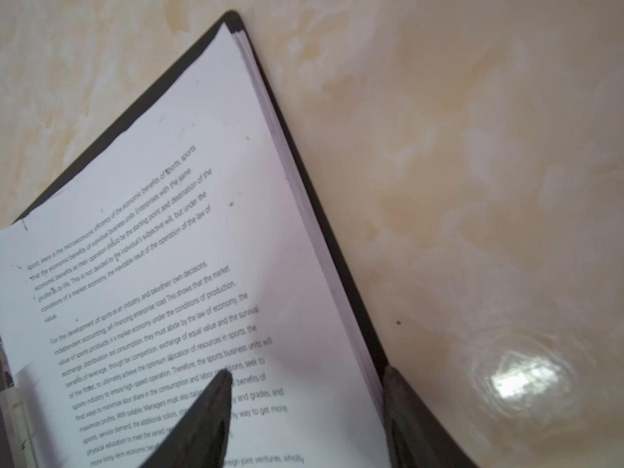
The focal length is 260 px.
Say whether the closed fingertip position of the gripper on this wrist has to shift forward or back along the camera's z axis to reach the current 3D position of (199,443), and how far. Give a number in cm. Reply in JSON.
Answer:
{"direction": "back", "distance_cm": 2.9}

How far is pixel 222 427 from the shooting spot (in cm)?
8.1

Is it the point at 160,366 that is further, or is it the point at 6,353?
the point at 6,353

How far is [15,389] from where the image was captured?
170mm

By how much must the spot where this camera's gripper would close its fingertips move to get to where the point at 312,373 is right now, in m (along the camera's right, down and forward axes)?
(0.004, 0.002, 0.011)

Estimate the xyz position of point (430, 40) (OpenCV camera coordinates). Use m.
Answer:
(0.040, -0.061, 0.089)

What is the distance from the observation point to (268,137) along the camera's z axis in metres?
0.108

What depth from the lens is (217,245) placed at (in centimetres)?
11.6

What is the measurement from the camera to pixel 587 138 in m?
0.077

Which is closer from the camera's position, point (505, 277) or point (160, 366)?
point (505, 277)

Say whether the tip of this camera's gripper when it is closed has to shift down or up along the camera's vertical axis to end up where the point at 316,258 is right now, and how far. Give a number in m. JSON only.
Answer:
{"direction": "up", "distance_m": 0.042}

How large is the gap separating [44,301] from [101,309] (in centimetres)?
5.4

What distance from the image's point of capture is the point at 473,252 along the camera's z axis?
8.8 cm

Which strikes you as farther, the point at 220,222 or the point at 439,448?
the point at 220,222

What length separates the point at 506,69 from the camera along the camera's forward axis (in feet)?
0.272

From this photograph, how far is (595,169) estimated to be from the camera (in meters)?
0.077

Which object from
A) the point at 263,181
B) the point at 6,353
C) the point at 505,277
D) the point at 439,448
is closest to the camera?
the point at 439,448

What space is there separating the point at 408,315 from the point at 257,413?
3.00 inches

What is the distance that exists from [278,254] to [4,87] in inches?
9.24

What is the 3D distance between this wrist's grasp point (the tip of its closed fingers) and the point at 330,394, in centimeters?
1.7

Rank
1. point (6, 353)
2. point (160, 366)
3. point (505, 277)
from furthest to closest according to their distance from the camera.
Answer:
point (6, 353) > point (160, 366) > point (505, 277)

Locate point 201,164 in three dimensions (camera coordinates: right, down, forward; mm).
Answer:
(-50, -30, 117)

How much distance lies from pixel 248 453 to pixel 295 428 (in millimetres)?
27

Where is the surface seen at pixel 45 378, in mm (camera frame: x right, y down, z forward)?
(-172, 87, 162)

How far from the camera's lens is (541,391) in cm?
8.3

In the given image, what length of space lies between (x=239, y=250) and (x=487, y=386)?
101 millimetres

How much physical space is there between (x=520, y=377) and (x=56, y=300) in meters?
0.235
